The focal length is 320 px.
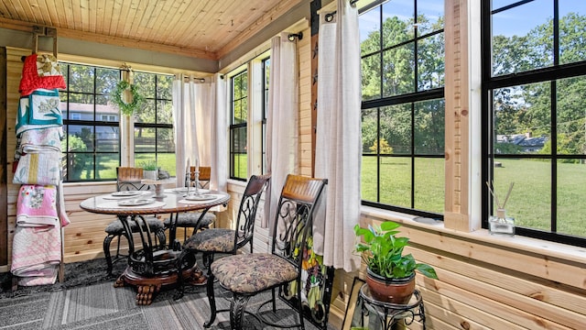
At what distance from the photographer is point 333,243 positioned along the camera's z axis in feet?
6.84

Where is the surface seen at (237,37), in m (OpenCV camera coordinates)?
(-0.67, -1.54, 3.87)

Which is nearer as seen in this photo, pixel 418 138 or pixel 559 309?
pixel 559 309

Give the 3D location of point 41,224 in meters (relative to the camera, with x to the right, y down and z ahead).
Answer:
(-2.43, 0.57, 3.11)

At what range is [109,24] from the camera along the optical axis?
3486 millimetres

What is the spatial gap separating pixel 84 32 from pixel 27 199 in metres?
1.96

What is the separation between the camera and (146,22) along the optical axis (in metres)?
3.44

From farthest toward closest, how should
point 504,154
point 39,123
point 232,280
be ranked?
point 39,123, point 232,280, point 504,154

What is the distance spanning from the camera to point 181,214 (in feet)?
12.1

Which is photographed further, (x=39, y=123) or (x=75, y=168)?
(x=75, y=168)

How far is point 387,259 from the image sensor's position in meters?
1.51

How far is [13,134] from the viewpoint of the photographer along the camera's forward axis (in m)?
3.38

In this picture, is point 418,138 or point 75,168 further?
point 75,168

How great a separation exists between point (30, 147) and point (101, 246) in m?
1.42

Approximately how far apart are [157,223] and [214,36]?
2279mm

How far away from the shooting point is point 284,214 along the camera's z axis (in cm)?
265

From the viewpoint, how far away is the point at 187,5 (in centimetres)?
309

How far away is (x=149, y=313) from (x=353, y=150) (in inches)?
78.7

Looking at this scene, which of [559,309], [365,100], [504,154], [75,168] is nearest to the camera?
[559,309]

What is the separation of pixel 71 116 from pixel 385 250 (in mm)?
4022

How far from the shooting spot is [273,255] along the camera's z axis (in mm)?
2260

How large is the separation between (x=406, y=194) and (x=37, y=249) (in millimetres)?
3404

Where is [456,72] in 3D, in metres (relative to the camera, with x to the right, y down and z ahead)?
(0.81, -0.46, 1.59)
